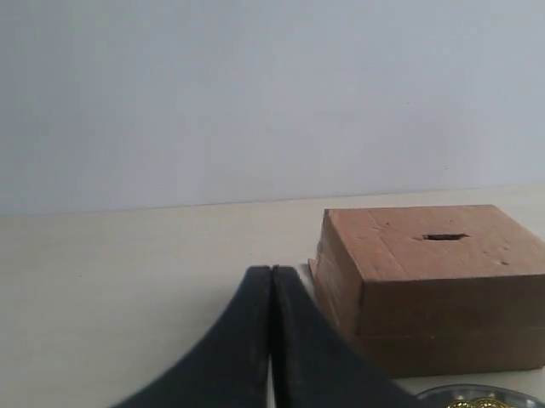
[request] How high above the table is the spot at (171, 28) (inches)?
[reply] 10.9in
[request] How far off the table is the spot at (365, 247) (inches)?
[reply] 4.2in
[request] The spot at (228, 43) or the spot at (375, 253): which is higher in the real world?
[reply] the spot at (228, 43)
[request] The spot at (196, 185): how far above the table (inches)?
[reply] 1.4in
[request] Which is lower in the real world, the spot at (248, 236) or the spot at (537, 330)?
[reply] the spot at (248, 236)
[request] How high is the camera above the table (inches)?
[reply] 12.0in
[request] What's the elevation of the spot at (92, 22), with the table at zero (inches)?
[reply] 11.1in
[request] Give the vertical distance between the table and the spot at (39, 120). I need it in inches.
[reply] 5.9in
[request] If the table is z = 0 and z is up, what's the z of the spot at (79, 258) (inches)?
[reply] 0.0in
